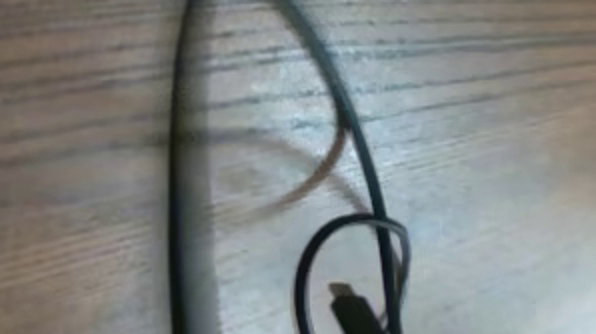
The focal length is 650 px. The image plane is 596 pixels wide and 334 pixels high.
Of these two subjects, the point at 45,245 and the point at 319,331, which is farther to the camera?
the point at 319,331

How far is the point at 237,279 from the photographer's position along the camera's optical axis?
20.9 centimetres

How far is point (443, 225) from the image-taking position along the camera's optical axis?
25.9 cm

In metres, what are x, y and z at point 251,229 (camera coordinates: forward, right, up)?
(0.202, -0.013, -0.019)

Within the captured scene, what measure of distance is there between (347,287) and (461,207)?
5.9cm

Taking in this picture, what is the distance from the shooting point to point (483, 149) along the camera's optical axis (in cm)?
25.2

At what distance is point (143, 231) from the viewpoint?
0.181 metres

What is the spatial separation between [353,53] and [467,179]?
0.090m

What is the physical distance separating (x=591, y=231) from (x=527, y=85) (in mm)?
145

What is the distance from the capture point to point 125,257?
18.1cm

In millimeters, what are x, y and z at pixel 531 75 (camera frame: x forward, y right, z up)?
(246, 92, 36)

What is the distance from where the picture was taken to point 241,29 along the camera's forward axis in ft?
0.551

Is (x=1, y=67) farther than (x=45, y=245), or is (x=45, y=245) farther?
(x=45, y=245)

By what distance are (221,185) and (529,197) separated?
163 mm

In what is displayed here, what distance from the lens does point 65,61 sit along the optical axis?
149 mm

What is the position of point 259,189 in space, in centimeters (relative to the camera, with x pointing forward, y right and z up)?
(19.6, -1.1, -0.7)

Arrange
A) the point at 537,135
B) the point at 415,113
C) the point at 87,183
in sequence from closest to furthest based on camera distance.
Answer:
the point at 87,183 → the point at 415,113 → the point at 537,135

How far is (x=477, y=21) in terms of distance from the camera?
0.701 ft

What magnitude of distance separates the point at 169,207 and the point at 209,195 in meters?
0.011

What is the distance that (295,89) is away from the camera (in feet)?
0.611

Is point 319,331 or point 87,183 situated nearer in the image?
point 87,183

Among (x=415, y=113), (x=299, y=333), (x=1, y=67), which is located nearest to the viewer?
(x=1, y=67)

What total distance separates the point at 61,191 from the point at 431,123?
0.121m
